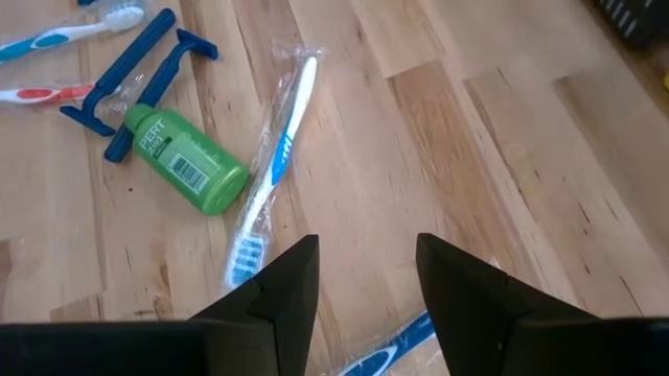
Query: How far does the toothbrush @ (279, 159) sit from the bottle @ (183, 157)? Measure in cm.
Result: 6.0
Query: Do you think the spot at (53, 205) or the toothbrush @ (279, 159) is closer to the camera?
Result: toothbrush @ (279, 159)
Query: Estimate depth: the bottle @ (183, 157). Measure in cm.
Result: 21.1
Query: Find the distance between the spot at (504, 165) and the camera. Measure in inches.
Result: 7.8
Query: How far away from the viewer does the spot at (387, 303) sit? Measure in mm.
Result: 189
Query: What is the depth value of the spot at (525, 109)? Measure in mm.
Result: 205
